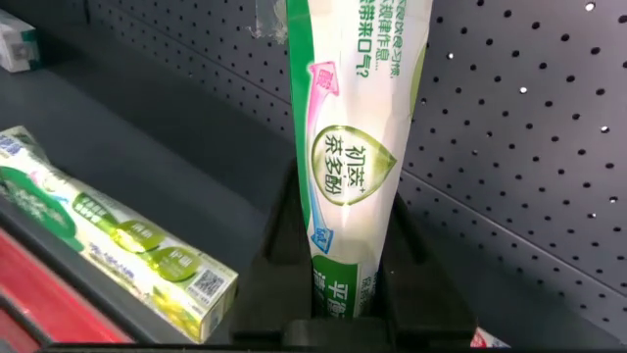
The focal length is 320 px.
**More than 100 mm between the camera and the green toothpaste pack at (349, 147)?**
No.

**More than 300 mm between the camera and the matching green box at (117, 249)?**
No.

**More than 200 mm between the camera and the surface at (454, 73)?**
Yes.

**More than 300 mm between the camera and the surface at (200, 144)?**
Yes.

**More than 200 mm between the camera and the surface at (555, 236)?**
Yes.

